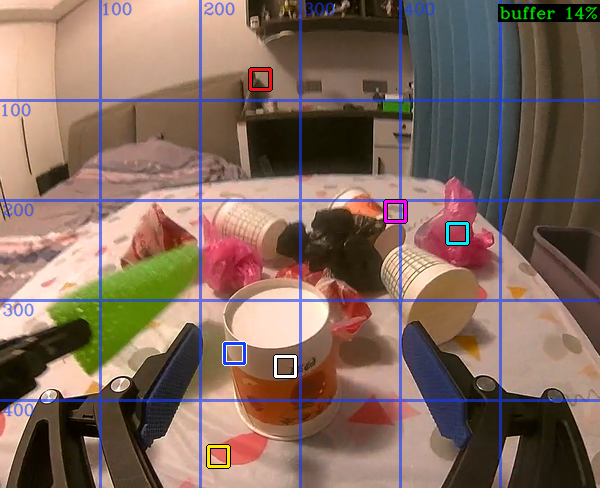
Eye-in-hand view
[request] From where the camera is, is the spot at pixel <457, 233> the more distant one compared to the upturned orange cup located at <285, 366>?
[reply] yep
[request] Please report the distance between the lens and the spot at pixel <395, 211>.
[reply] 45.8 centimeters
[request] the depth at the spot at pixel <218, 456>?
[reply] 12.6 centimeters
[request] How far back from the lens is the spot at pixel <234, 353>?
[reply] 12.4 centimeters
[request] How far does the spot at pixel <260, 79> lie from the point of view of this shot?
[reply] 171.5 centimeters
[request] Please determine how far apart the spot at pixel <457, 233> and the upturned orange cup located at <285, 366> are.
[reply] 24.3 centimeters
